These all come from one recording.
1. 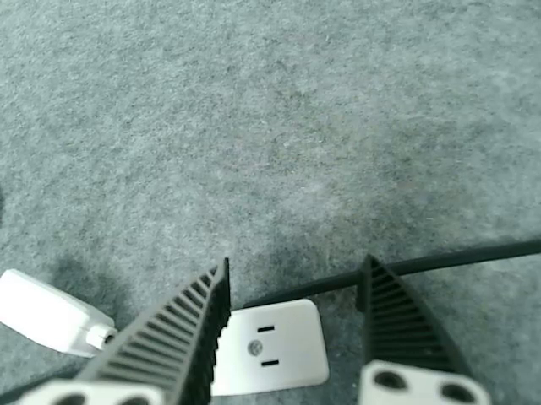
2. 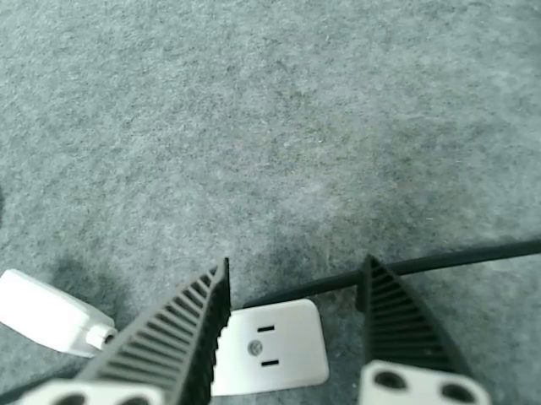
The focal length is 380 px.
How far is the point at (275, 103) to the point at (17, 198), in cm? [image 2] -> ~16.8cm
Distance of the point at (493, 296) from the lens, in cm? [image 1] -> 15.1cm from the camera.
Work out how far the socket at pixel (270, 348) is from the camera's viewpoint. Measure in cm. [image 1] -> It's roughly 14.1cm from the lens.
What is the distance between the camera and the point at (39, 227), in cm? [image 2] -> I'd say 22.1cm.
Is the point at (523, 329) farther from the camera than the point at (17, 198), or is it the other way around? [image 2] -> The point at (17, 198) is further.
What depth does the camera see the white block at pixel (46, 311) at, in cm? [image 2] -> The camera is 16.4cm from the white block at pixel (46, 311).
